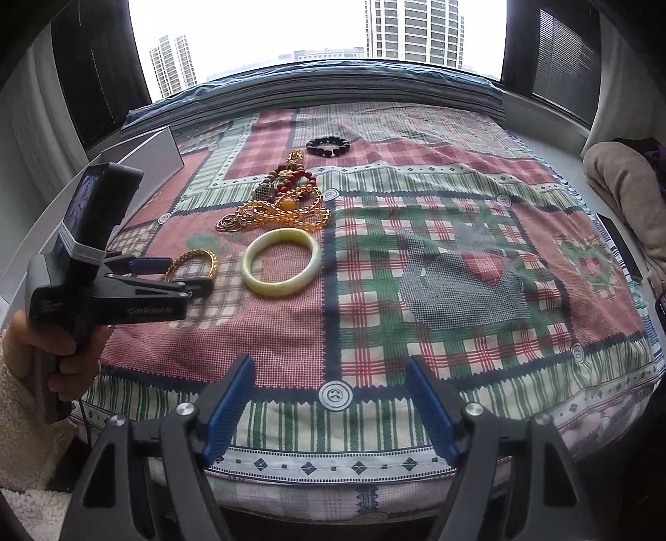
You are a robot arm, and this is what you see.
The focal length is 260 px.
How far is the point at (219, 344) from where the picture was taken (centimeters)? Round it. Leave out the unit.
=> 19
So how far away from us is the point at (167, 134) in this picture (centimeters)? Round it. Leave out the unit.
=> 35
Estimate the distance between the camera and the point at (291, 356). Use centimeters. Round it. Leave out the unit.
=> 19
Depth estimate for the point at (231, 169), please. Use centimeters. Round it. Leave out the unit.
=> 38
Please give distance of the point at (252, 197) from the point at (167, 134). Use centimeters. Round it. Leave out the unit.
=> 27
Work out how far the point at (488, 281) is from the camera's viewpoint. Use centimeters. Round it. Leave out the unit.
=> 21
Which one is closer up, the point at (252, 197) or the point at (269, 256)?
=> point at (269, 256)
